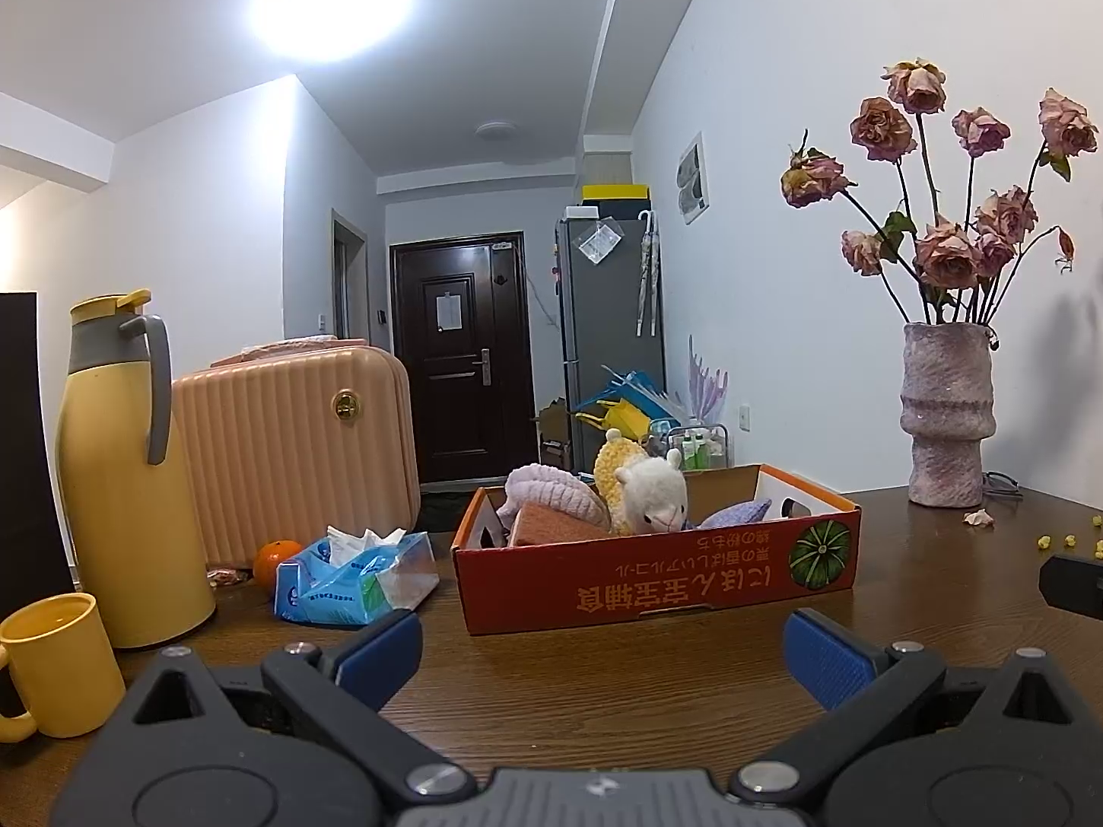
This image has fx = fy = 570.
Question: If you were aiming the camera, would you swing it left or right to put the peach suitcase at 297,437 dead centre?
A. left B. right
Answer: A

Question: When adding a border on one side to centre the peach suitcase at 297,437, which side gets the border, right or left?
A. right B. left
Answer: B

